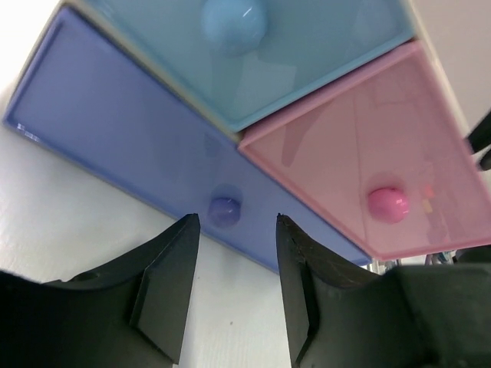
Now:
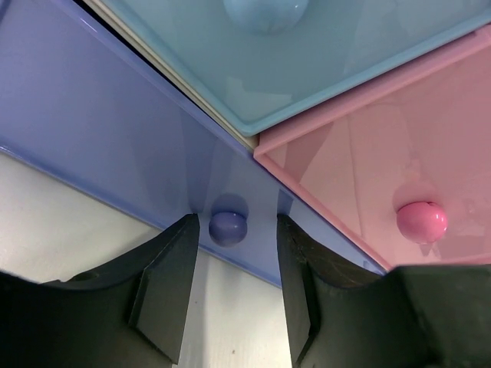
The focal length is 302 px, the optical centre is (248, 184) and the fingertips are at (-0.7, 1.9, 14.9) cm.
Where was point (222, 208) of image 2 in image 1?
[220, 196]
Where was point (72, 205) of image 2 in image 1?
[95, 192]
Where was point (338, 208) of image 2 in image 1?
[317, 194]
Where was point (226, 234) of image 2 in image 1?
[222, 217]
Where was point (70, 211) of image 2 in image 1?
[94, 197]
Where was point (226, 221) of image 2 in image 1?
[222, 206]
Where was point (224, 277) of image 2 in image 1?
[223, 257]
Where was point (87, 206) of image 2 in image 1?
[108, 194]
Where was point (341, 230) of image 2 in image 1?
[324, 217]
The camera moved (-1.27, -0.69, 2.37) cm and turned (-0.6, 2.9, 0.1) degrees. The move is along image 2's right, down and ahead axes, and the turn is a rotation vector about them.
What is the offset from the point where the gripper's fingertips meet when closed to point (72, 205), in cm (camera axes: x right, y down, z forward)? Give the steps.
In image 1: (95, 192)
Lens distortion: small
Without the rotation = (95, 192) rotated by (0.6, -2.9, -0.1) degrees = (75, 189)
Disparity in y = 189 - 205 = -16 px
Pixels from centre = 189 - 184 = 5 px
Depth = (focal length × move down - pixels from centre × move ahead) / disparity = (302 × (-0.69) - 5 × 2.37) / (-16) = (-208.38 - 11.85) / (-16) = -220.23 / (-16) = 13.8 cm
Right of the camera = (x - centre x) × depth / focal length = (72 - 248) × 13.8 / 302 = -8.0 cm
Down from the camera = (y - centre y) × depth / focal length = (205 - 184) × 13.8 / 302 = 1.0 cm
Offset = (right, down, depth) - fingertips = (-8.0, 1.0, 13.8) - (-0.7, 1.9, 14.9) = (-7.3, -0.9, -1.1) cm
Between the fingers? no
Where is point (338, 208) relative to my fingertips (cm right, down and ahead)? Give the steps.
In image 1: (317, 194)
Lens distortion: small
Without the rotation = (317, 194) rotated by (0.6, -2.9, -0.1) degrees = (301, 191)
Disparity in x = 301 - 338 = -37 px
Pixels from centre = 301 - 248 = 53 px
Depth = (focal length × move right - pixels from centre × move ahead) / disparity = (302 × (-1.27) - 53 × 2.37) / (-37) = (-383.54 - 125.61) / (-37) = -509.15 / (-37) = 13.8 cm
Right of the camera = (x - centre x) × depth / focal length = (338 - 248) × 13.8 / 302 = 4.1 cm
Down from the camera = (y - centre y) × depth / focal length = (208 - 184) × 13.8 / 302 = 1.1 cm
Offset = (right, down, depth) - fingertips = (4.1, 1.1, 13.8) - (-0.7, 1.9, 14.9) = (4.8, -0.8, -1.1) cm
Between the fingers? maybe
